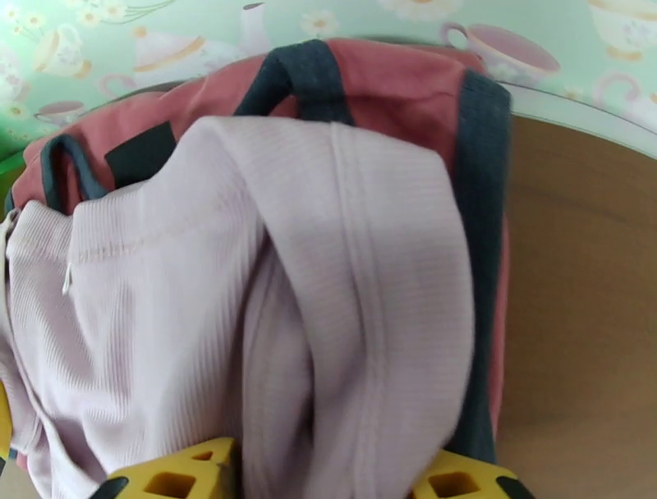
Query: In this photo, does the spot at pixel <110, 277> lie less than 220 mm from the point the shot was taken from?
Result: yes
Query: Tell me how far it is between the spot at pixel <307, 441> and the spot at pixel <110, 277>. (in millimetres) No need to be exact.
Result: about 92 mm
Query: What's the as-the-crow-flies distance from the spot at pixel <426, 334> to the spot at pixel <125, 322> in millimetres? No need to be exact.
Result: about 100 mm
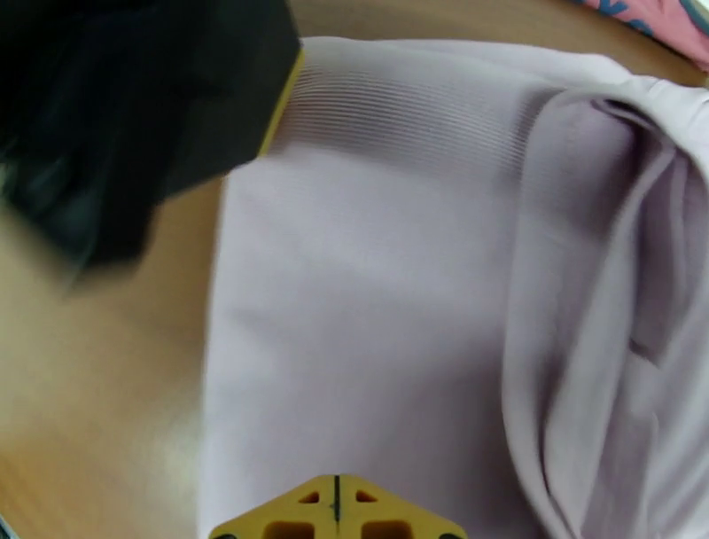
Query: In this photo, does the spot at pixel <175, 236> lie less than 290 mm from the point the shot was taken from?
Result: yes
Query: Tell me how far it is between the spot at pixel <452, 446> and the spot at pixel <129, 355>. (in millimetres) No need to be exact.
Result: about 129 mm
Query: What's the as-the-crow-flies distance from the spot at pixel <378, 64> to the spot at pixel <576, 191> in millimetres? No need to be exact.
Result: about 84 mm
